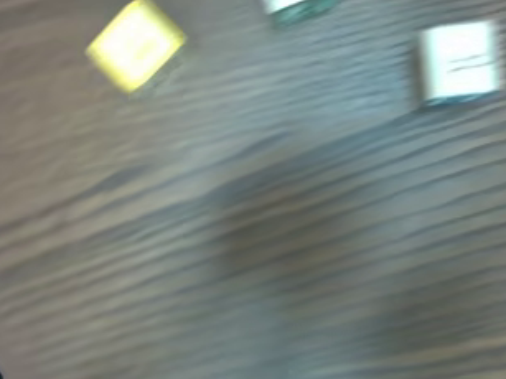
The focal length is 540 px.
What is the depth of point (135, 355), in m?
0.27
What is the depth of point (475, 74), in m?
0.23
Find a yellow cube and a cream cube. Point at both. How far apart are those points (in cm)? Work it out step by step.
Yellow cube: pixel (140, 40), depth: about 23.6 cm
Cream cube: pixel (459, 46), depth: about 22.9 cm
Difference across the image: about 13.8 cm
Depth difference = 23.6 - 22.9 = 0.7 cm
Straight-line distance = sqrt(difference across the image^2 + depth difference^2) = sqrt(13.8^2 + 0.7^2) = 13.8 cm
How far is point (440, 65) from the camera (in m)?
0.23
